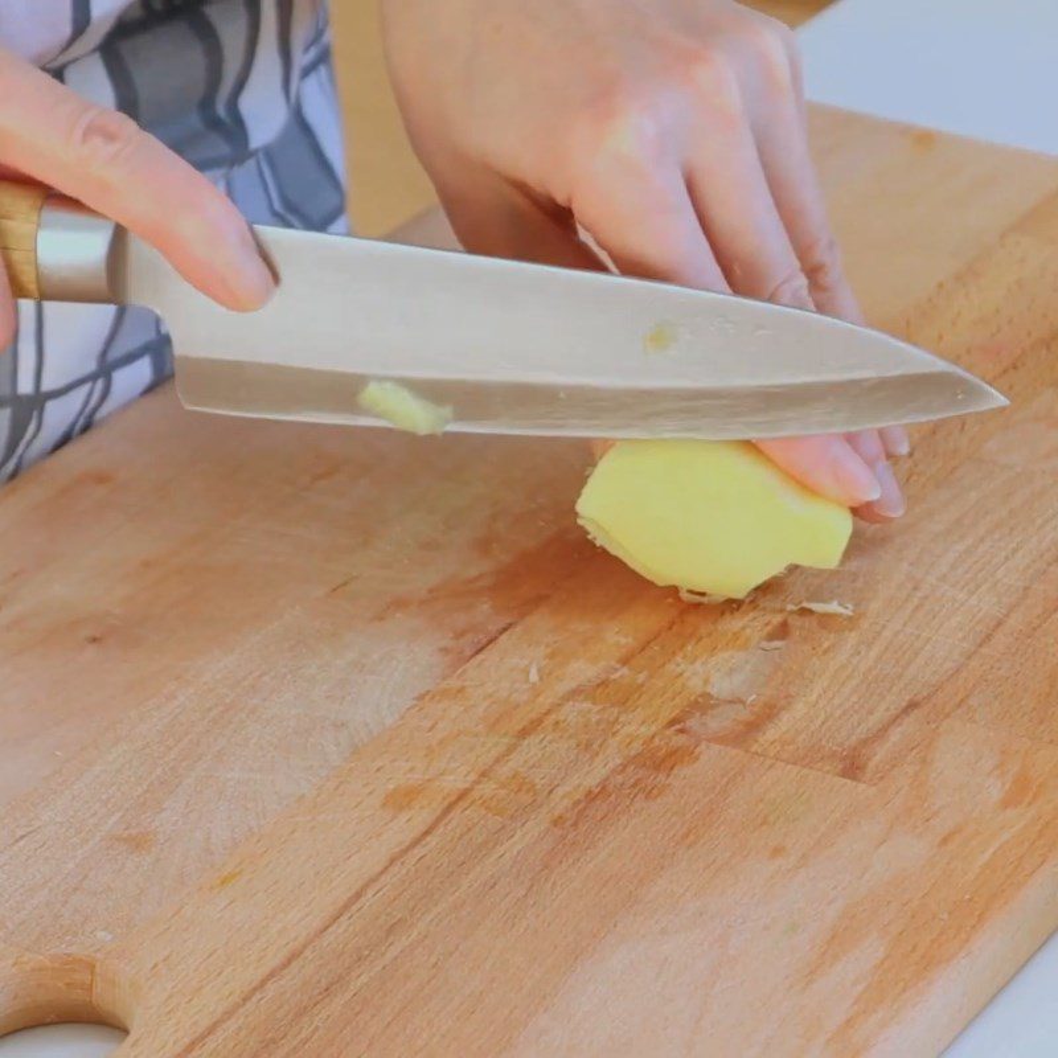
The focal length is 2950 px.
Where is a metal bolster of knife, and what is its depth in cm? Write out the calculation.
Location: (74, 253)
Endpoints: (61, 196), (85, 300)
Span in the image = sqrt((85 - 61)^2 + (300 - 196)^2) = 107 px
Real span: about 2.3 cm
Depth = focal length * real span / span in the image = 2950 * 2.3 / 107 = 63.4 cm
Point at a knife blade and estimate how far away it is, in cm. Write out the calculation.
Location: (507, 344)
Endpoints: (44, 291), (1003, 404)
Span in the image = sqrt((1003 - 44)^2 + (404 - 291)^2) = 966 px
Real span: about 20.9 cm
Depth = focal length * real span / span in the image = 2950 * 20.9 / 966 = 63.8 cm
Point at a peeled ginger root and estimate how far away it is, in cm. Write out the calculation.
Location: (706, 515)
Endpoints: (582, 493), (847, 538)
Span in the image = sqrt((847 - 582)^2 + (538 - 493)^2) = 269 px
Real span: about 5.9 cm
Depth = focal length * real span / span in the image = 2950 * 5.9 / 269 = 64.7 cm
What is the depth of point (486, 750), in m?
0.62
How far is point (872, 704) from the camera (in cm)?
62.8
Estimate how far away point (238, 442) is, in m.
0.72
